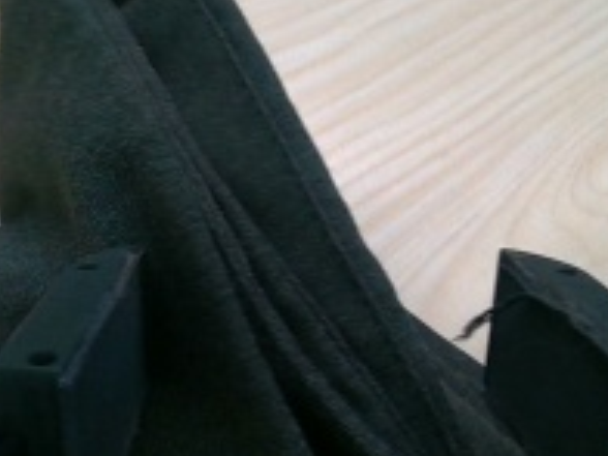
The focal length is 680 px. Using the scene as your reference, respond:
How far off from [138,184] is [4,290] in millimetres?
39

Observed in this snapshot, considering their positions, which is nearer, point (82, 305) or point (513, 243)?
point (82, 305)

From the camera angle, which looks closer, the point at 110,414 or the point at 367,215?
the point at 110,414

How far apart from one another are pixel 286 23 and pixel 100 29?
0.507 ft

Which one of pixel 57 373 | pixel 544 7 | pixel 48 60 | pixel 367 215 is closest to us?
pixel 57 373

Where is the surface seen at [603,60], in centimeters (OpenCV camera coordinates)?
(12.2, -6.8, 28.6)

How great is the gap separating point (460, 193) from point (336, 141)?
0.142 feet

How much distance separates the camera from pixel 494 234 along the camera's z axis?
8.37 inches

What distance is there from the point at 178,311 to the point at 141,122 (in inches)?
1.15

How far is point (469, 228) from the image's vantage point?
212 mm

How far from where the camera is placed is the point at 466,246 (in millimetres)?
207

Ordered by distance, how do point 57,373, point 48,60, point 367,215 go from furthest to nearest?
1. point 367,215
2. point 48,60
3. point 57,373

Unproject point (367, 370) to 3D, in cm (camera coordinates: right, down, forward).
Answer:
(0.9, 2.1, 9.7)

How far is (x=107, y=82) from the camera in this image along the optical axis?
4.16 inches

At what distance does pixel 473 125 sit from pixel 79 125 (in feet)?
0.545

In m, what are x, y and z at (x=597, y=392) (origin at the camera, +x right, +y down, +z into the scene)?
(0.032, 0.018, 0.075)

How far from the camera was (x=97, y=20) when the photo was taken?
0.111 m

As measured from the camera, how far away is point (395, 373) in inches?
3.76

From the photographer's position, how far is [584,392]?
7.8 centimetres

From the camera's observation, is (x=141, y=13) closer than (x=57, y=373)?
No

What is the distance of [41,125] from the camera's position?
0.118 m

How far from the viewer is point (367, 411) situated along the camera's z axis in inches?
3.67

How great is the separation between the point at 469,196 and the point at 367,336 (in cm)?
13.2
